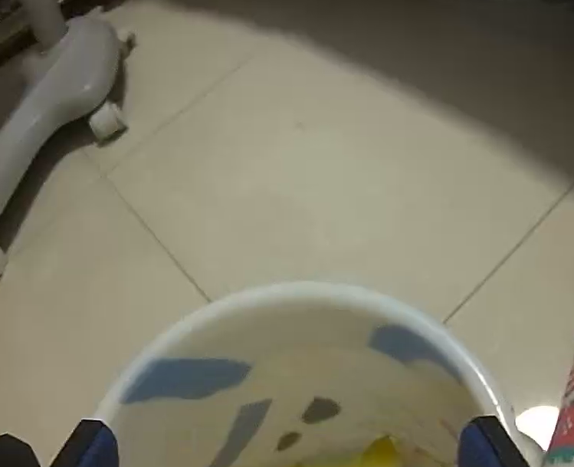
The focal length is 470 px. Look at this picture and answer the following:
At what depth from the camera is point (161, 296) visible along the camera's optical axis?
65.7cm

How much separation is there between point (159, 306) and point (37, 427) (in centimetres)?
25.0

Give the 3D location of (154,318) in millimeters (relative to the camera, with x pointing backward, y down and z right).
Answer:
(-636, 113, -177)

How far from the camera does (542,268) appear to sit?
1.650 feet

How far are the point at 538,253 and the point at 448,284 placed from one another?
114mm

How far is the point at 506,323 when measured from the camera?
48.2 centimetres

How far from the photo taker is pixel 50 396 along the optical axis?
2.004 ft

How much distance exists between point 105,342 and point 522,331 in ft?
1.74

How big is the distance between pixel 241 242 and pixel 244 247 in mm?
11

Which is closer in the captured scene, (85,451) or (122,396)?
(85,451)

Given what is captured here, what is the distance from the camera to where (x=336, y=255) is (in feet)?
1.98

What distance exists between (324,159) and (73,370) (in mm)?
471

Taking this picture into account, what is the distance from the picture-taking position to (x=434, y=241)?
0.57m

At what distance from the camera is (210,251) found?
67.8 centimetres

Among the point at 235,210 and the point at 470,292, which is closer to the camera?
the point at 470,292

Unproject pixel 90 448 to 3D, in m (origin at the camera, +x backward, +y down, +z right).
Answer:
(-0.087, 0.043, -0.040)

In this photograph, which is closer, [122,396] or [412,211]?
[122,396]

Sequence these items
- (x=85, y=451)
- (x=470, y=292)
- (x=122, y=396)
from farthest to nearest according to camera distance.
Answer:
(x=470, y=292) > (x=122, y=396) > (x=85, y=451)

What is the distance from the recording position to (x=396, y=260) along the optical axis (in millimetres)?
572

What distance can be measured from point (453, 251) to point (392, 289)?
0.281 feet

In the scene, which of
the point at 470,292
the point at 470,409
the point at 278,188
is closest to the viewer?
the point at 470,409

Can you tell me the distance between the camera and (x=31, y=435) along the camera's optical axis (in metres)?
0.58

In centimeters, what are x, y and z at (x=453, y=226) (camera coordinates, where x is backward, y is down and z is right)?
(-57.2, -1.0, 20.1)
